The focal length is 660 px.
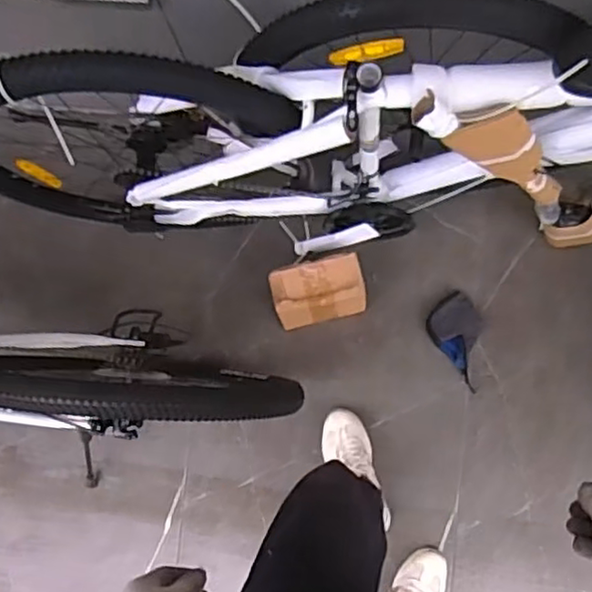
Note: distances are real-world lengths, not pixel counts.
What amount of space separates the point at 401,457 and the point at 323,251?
46.6cm

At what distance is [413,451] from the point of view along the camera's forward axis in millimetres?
1382

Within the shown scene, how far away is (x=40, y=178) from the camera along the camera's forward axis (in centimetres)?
127.2

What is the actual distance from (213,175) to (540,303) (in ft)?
2.523

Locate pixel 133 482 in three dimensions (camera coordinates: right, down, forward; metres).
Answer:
(-0.358, 0.411, 1.424)

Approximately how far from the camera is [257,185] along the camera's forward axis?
1.248m

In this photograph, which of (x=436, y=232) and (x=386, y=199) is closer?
(x=386, y=199)

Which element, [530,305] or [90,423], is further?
[530,305]

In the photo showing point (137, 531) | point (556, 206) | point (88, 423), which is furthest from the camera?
point (137, 531)

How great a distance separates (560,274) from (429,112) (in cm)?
67.8

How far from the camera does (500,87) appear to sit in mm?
908

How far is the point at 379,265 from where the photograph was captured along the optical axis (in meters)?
1.472

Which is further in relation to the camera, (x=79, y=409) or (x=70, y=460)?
(x=70, y=460)

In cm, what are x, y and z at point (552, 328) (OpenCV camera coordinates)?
(55.8, 7.3, 142.3)

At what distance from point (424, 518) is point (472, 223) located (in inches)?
25.07

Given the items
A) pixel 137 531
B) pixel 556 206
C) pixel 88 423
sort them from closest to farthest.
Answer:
1. pixel 88 423
2. pixel 556 206
3. pixel 137 531

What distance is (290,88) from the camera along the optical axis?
3.336 feet

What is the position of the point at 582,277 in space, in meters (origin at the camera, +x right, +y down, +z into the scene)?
(0.624, -0.037, 1.440)

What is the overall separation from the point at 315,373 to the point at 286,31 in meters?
0.692

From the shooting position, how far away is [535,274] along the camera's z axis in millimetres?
1443

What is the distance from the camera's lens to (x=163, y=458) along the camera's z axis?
4.687ft

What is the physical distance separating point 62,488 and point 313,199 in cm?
82.0

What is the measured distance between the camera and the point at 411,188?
125.1 cm
